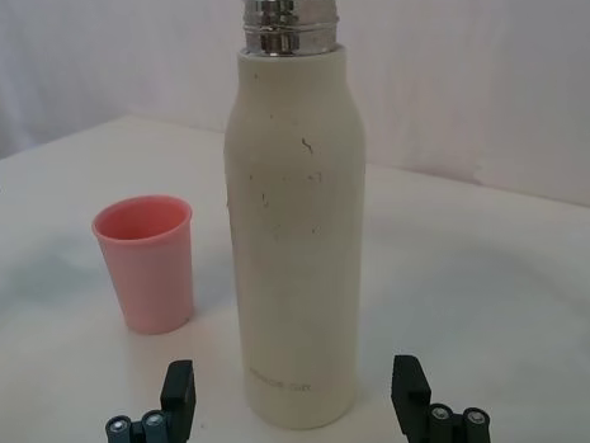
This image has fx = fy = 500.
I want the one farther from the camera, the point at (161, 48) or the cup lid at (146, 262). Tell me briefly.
The point at (161, 48) sits farther back.
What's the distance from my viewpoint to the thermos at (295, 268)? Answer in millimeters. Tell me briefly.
Somewhere near 232 mm.
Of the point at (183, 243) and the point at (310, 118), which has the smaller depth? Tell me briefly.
The point at (310, 118) is nearer.
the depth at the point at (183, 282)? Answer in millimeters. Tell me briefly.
About 351 mm from the camera.
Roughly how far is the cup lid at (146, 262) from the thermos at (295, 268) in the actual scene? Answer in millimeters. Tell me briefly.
About 131 mm, straight-line.
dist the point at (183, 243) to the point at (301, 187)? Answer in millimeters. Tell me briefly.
That's roughly 150 mm.
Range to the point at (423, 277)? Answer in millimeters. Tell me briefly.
The depth is 413 mm.
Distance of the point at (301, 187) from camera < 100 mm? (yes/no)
no
